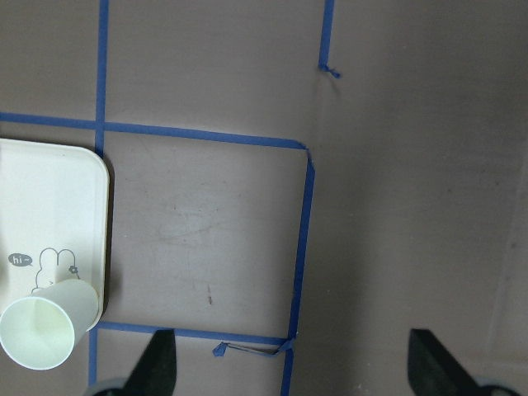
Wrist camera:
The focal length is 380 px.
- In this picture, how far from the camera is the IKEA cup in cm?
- 43.5 cm
